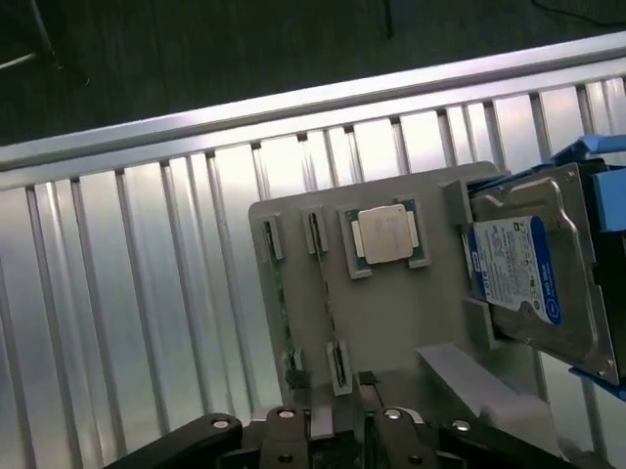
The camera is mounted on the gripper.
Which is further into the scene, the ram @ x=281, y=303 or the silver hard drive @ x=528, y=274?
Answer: the ram
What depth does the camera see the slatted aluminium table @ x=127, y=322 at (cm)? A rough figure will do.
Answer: 32 centimeters
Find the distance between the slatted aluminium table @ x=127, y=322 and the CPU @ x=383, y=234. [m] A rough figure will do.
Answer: 0.23 meters
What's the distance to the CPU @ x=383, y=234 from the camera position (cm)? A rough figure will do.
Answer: 30 centimeters
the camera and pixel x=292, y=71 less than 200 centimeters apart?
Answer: yes
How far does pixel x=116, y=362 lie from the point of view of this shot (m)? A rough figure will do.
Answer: 0.32 meters
